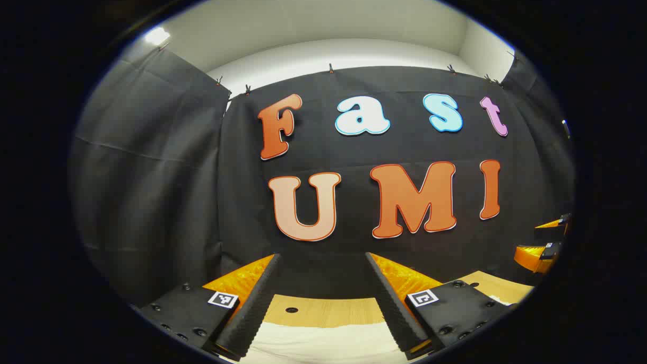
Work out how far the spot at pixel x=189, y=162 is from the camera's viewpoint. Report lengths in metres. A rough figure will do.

The z-distance from the camera to the spot at pixel x=189, y=162 is 0.53 metres.

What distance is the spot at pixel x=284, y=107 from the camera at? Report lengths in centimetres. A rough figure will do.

The spot at pixel x=284, y=107 lies at roughly 73 centimetres from the camera.

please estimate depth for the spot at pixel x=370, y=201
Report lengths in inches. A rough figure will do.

The camera is separated from the spot at pixel x=370, y=201 by 23 inches.

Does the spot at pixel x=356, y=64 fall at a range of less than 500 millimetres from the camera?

Nope

